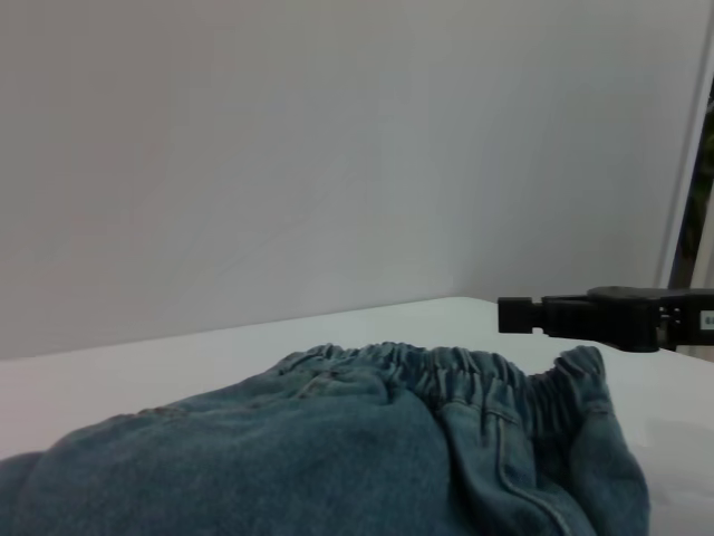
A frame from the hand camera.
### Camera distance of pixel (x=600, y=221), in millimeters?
995 mm.

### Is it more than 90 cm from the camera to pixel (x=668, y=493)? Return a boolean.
False

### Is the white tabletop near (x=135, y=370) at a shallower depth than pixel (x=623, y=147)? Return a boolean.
True

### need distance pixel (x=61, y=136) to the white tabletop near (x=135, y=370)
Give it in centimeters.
15.6 cm.

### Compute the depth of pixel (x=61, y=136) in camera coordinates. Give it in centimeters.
42.8 cm.

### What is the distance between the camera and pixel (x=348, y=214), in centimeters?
62.7 cm.

